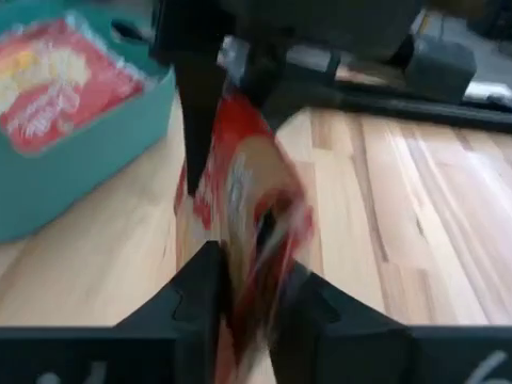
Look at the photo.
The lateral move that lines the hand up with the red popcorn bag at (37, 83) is 14 cm left.
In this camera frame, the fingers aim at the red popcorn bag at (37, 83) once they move up.
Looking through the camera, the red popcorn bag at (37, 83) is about 27 cm away.
